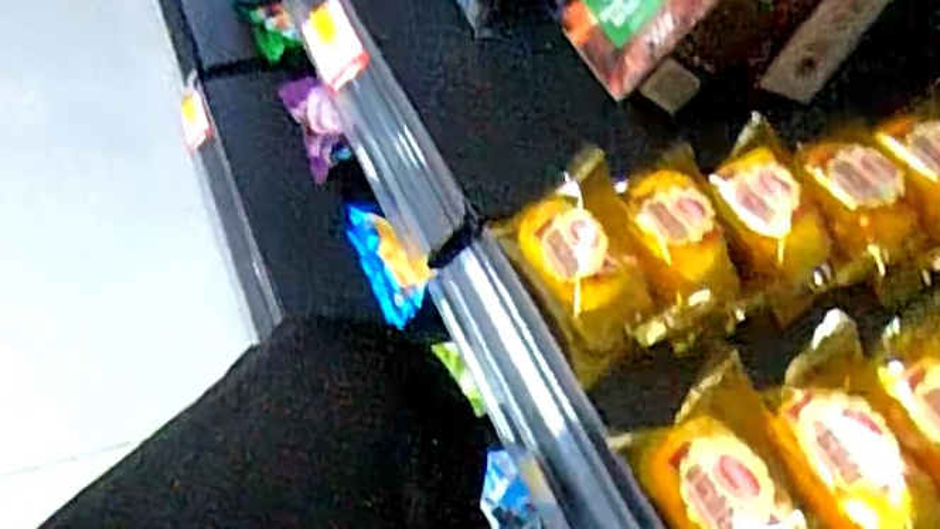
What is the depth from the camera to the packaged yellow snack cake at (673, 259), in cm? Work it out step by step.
Edges: (672, 146), (691, 344)
Real size parallel to the image plane: about 10.3 cm
Size in the image = sqrt((691 - 672)^2 + (344 - 146)^2) = 199 px
Focal length: about 990 px
Depth = focal length * real size / size in the image = 990 * 10.3 / 199 = 51.2 cm
